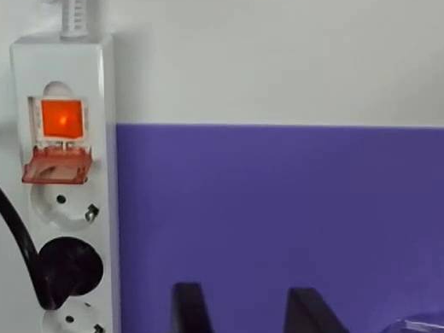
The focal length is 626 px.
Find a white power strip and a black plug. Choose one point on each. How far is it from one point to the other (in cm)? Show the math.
White power strip: pixel (63, 58), depth ~ 31.5 cm
Black plug: pixel (73, 264), depth ~ 35.9 cm
Difference in the image plane ~ 10.4 cm
Depth difference = 35.9 - 31.5 = 4.4 cm
Straight-line distance = sqrt(difference in the image plane**2 + depth difference**2) = sqrt(10.4**2 + 4.4**2) = 11.3 cm
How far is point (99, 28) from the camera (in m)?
0.344
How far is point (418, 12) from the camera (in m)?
0.330
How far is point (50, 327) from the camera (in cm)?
39.4
